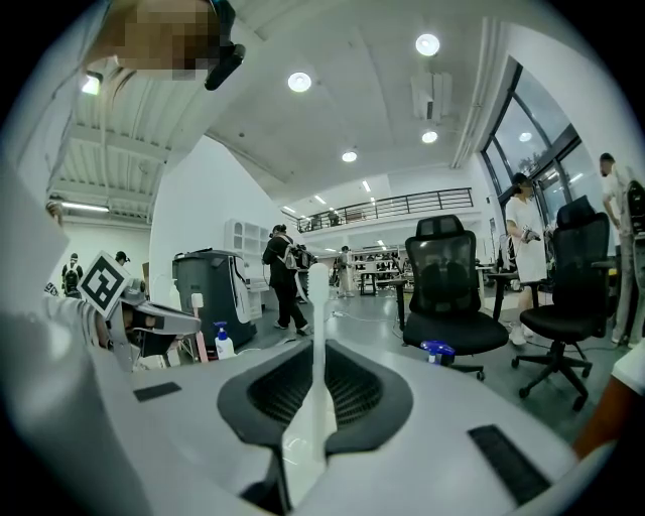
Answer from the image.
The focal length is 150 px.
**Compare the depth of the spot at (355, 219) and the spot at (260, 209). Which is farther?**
The spot at (355, 219) lies farther out.

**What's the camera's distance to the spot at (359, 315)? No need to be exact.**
I'd estimate 8 ft.

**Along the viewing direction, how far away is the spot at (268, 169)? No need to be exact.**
I'd say 19 ft.

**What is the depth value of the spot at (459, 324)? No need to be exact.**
2 ft from the camera.

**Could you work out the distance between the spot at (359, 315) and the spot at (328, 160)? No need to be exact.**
Looks like 19 ft.

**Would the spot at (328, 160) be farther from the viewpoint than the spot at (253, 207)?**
Yes.

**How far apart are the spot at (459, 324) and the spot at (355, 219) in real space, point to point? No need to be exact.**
I'd say 20 ft.

